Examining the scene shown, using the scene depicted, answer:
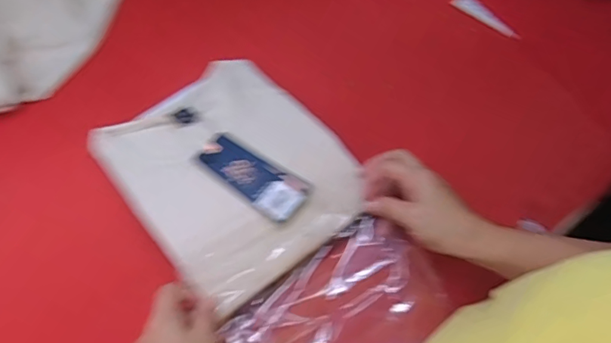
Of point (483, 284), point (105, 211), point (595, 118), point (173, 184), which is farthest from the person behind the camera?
point (595, 118)

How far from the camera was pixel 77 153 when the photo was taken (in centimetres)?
55.1

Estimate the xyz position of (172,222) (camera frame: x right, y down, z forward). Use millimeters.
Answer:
(-130, 50, 462)

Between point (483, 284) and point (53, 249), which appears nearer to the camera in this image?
point (483, 284)

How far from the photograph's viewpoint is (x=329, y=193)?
493mm

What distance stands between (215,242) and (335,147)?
0.161 metres

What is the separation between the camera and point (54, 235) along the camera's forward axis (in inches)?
20.77

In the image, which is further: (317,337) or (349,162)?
(349,162)

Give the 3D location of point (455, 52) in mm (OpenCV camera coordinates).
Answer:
(208, -165, 660)

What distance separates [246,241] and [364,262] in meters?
0.117

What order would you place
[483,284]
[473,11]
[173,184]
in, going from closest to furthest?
1. [483,284]
2. [173,184]
3. [473,11]

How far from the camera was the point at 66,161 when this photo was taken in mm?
544

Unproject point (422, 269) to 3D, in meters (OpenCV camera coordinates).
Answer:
(0.111, 0.093, 0.452)

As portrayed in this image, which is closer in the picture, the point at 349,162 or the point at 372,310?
the point at 372,310

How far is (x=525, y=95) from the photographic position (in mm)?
634

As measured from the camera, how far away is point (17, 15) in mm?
616

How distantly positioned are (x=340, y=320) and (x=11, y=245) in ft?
1.174

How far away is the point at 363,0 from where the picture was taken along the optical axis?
69.0cm

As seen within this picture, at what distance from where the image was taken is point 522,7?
26.82 inches

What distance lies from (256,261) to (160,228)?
0.099 meters

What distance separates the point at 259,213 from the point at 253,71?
7.80 inches

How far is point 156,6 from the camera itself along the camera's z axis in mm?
690

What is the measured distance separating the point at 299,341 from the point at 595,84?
0.498m
